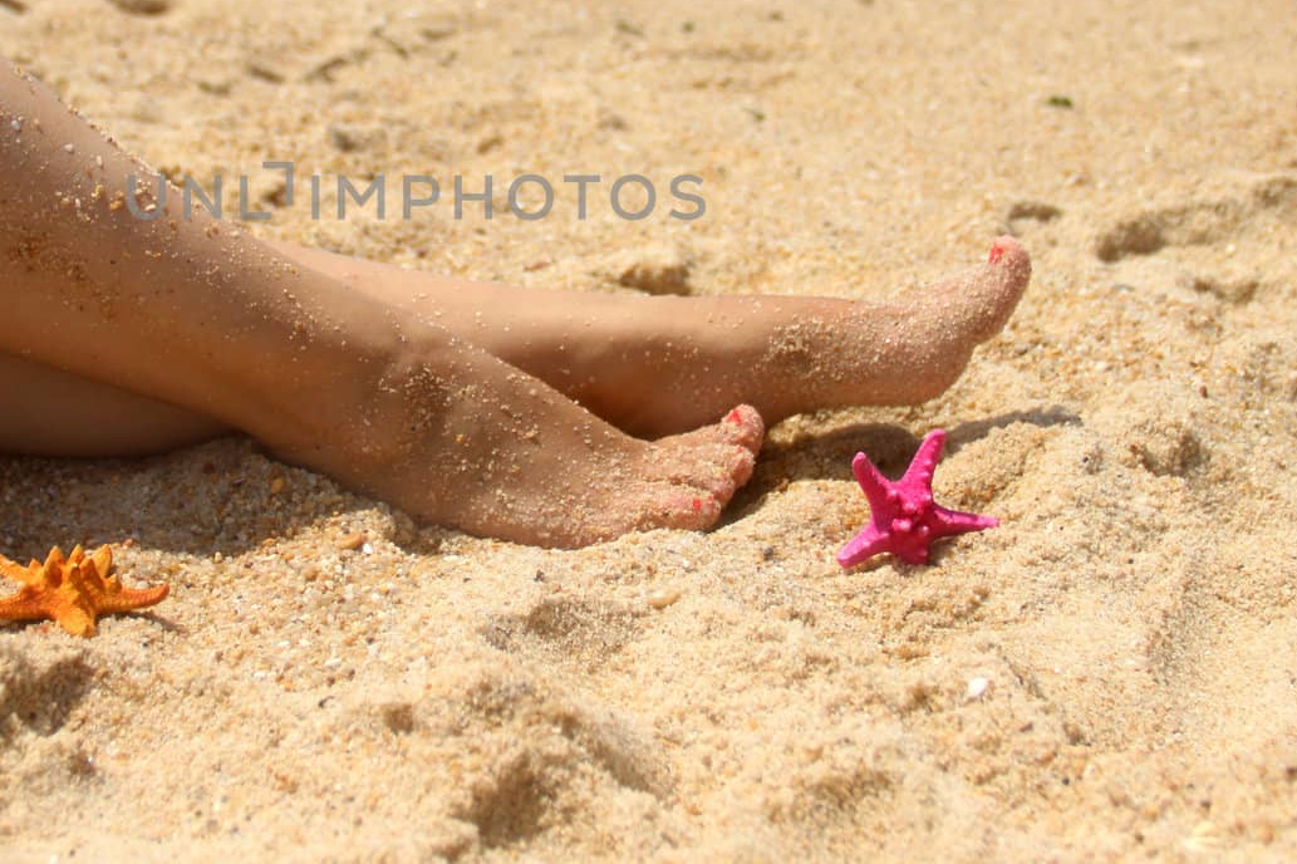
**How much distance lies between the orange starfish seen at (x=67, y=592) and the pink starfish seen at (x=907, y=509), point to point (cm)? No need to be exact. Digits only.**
34

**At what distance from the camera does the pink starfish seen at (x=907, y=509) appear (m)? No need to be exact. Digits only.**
0.79

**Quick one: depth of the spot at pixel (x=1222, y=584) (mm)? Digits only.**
760

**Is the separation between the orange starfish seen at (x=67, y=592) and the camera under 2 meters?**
Yes.

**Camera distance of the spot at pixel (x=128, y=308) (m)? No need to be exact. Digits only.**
0.79

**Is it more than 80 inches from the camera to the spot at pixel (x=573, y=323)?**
No.

